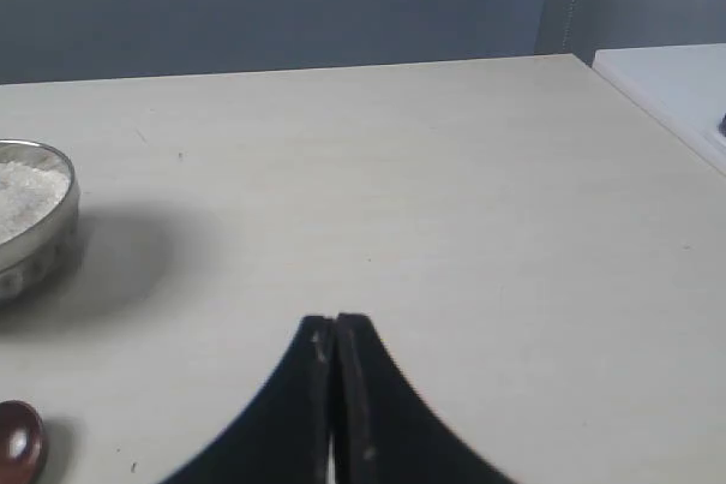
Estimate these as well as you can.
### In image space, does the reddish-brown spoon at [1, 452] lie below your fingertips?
Yes.

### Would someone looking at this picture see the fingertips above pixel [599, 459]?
Yes.

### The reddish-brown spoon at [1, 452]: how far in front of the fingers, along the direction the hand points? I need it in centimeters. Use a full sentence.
Moving straight along its axis, the tool tip reaches the level of the reddish-brown spoon at [1, 452] after 12.0 centimeters.

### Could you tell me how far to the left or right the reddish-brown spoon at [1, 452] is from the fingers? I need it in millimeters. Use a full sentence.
The left-right offset of the reddish-brown spoon at [1, 452] with respect to the end effector is 156 millimeters to the left.

